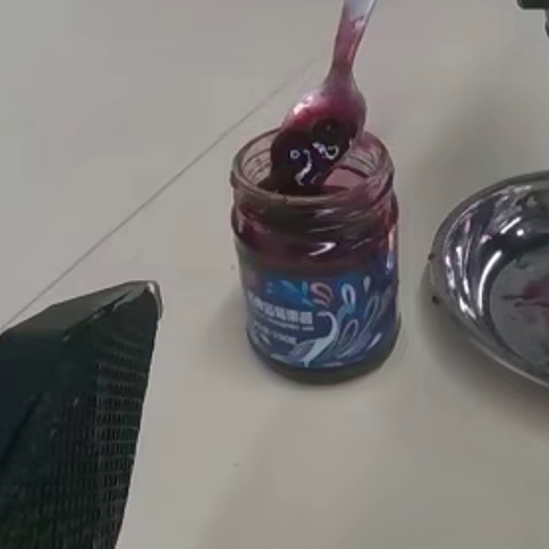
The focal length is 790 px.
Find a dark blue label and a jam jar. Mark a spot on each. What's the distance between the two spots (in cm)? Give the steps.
Dark blue label: at (328, 320), depth ≈ 25.9 cm
Jam jar: at (314, 251), depth ≈ 24.3 cm
Difference across the image ≈ 2.3 cm
Depth difference = 25.9 - 24.3 = 1.6 cm
Straight-line distance = √(difference across the image² + depth difference²) = √(2.3² + 1.6²) = 2.8 cm
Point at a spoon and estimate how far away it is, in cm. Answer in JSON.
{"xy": [314, 139], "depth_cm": 25.2}
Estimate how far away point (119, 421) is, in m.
0.09
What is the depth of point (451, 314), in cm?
27.7
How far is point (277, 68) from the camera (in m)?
0.50
